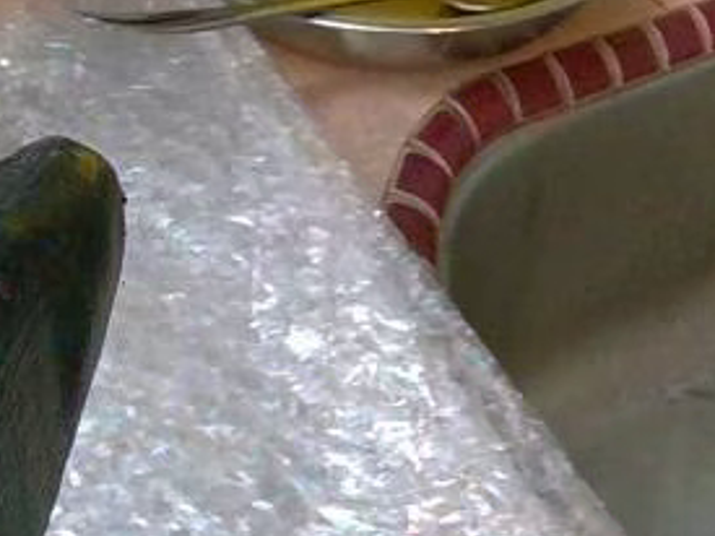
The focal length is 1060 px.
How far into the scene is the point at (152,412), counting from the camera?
8.6 inches.
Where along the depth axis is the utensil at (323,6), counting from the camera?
12.1 inches.
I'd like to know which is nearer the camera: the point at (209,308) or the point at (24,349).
The point at (24,349).
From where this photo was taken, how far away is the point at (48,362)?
3.2 inches.
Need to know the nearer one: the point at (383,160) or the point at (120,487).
The point at (120,487).
